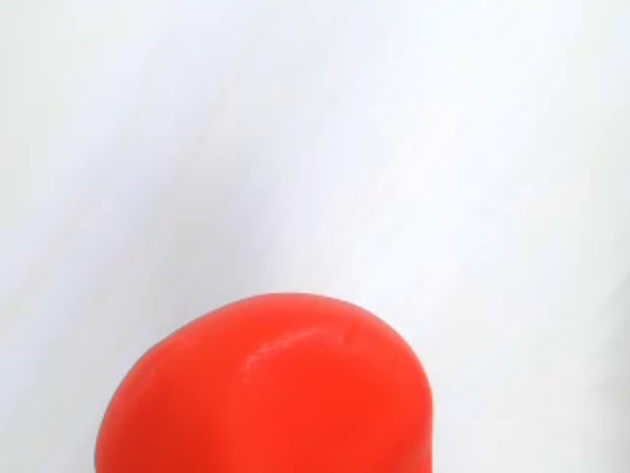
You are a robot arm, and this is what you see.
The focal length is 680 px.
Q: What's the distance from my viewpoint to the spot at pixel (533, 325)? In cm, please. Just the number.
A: 18.6
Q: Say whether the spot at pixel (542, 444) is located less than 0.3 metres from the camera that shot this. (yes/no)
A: Yes
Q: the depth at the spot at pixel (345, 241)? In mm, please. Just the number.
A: 187
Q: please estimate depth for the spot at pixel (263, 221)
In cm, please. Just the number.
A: 18.6
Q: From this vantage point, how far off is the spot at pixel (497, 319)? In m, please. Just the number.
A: 0.185
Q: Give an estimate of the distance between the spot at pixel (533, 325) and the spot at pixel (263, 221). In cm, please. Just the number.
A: 7.4
